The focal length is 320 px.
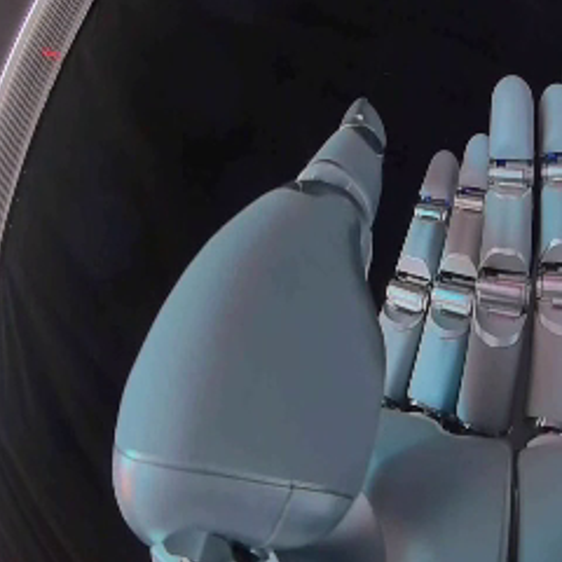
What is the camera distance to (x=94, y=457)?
2.595 ft

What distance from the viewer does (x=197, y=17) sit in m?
0.74

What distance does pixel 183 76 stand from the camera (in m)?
0.74

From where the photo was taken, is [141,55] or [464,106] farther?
[141,55]

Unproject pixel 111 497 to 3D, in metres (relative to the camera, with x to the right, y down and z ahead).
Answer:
(-0.485, 0.489, 0.774)

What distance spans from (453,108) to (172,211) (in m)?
0.66

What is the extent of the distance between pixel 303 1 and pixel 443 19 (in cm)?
34.6

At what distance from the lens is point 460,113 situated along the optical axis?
539 millimetres

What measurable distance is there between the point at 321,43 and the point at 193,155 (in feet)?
1.21

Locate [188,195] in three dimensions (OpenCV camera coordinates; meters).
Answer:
(-0.218, -0.153, 0.717)

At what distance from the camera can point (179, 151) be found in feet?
2.39

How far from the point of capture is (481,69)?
1.703ft

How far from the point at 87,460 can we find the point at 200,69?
90.9cm

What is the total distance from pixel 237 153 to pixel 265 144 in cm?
6.7

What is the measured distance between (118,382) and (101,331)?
11.5 centimetres

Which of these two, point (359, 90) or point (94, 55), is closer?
point (359, 90)

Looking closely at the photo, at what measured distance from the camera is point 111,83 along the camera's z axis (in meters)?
0.81

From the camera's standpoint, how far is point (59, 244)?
0.84 m

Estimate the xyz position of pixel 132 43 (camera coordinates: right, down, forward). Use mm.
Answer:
(-475, -545, 800)

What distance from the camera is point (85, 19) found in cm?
88.4
